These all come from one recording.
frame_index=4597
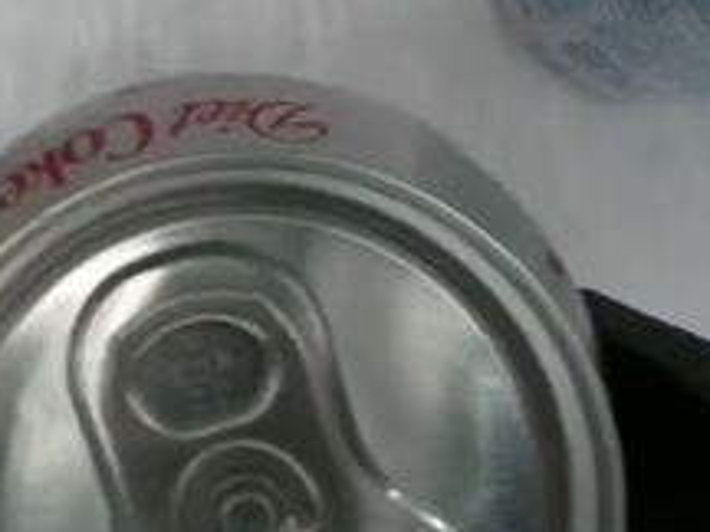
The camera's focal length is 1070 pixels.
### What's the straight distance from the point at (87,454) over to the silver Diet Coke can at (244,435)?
1.2 cm

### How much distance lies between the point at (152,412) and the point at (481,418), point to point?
2.6 cm

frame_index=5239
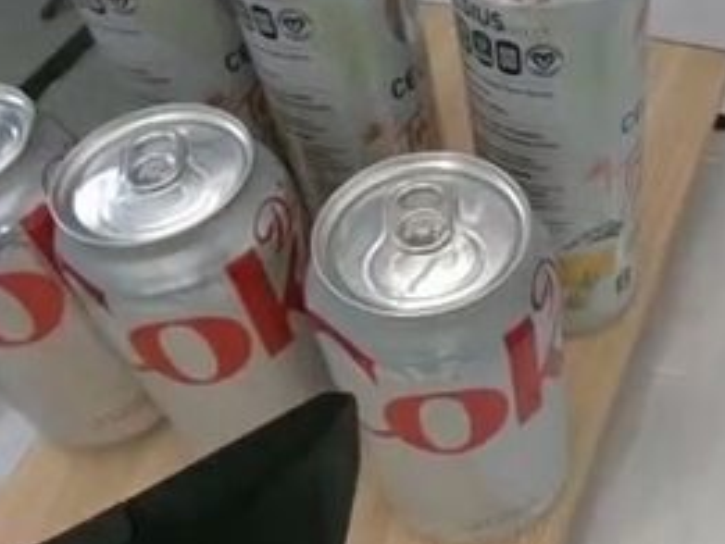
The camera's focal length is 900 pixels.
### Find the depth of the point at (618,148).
27.0 cm

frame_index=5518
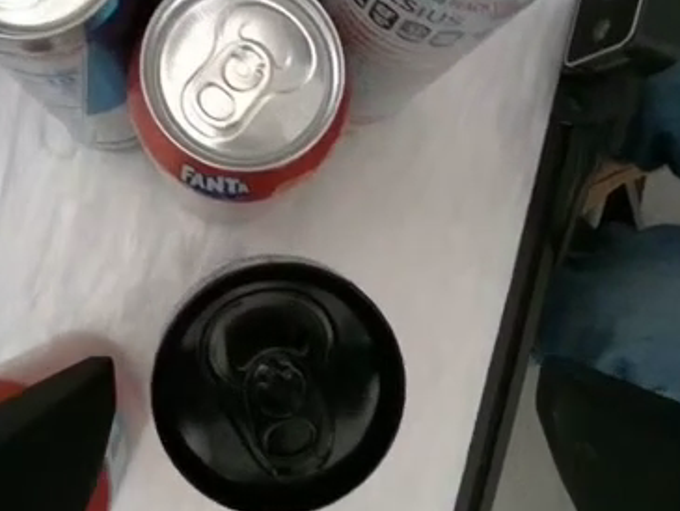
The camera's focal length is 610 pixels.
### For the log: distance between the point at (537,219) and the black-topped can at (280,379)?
22.1 cm

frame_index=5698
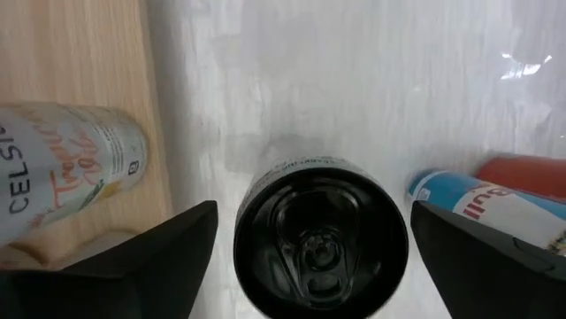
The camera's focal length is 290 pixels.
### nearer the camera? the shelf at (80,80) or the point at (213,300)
The shelf at (80,80)

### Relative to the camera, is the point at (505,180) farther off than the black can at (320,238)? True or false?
True

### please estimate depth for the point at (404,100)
23.6 cm

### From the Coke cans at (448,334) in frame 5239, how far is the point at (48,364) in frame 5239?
15.1 cm

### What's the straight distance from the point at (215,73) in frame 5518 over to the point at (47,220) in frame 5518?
14.8 cm

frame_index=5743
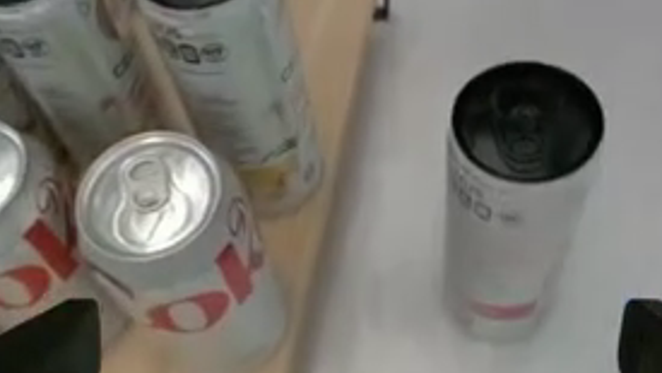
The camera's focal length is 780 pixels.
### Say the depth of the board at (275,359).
36.4 cm

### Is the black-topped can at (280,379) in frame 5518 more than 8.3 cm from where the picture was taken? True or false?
True

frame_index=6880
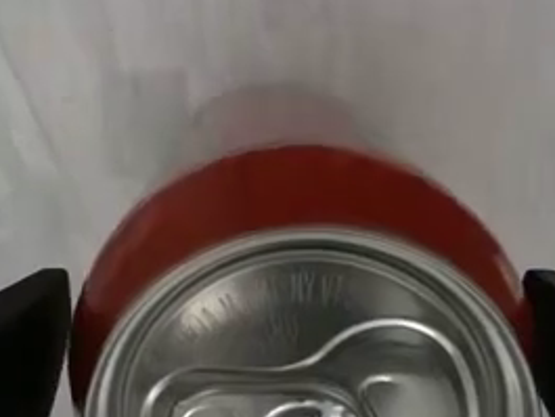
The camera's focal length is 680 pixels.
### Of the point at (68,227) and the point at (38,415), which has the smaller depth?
The point at (38,415)

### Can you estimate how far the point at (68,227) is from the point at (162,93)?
4.9 cm

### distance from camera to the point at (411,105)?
19.4 cm

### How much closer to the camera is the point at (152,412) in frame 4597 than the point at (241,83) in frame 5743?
22.9 cm

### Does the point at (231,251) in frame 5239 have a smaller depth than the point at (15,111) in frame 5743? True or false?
True

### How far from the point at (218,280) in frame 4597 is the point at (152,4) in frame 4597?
12.3 cm

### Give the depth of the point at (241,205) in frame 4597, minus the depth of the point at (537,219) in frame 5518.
-22.6 cm

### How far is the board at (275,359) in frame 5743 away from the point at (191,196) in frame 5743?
12.2 cm

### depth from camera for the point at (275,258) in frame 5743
39.4 cm

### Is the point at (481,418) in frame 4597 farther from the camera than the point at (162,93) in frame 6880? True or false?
False

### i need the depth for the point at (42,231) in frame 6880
19.8 cm

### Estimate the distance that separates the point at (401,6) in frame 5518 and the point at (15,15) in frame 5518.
9.2 cm

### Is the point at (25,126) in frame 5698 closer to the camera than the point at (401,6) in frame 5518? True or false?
True

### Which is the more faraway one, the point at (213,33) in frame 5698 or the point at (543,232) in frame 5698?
The point at (213,33) in frame 5698

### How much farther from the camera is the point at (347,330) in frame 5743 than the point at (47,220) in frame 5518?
15.9 cm

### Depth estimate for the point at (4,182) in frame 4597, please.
8.5 cm

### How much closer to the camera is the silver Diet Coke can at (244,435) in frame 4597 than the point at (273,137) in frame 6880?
10.8 cm

